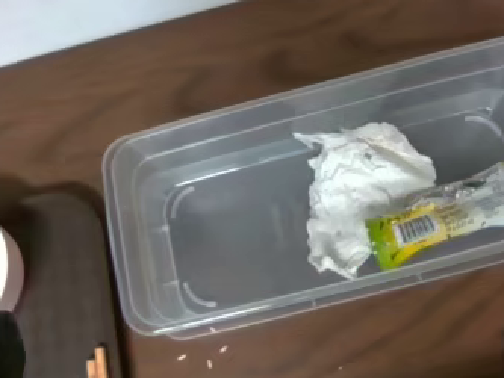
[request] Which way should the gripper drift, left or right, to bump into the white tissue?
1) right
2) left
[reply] 1
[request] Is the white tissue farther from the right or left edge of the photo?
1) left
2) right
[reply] 1
